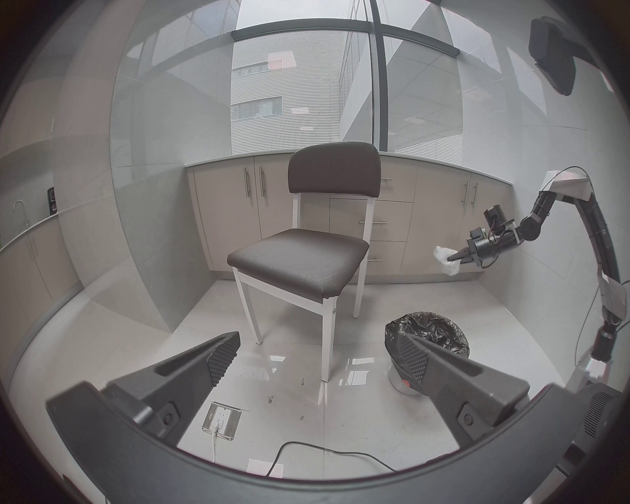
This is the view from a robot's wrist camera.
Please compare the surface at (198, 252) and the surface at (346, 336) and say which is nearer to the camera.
The nearer one is the surface at (346, 336).
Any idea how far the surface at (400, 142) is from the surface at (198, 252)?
That's roughly 159.9 cm.
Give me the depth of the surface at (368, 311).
It's roughly 87.4 cm from the lens.
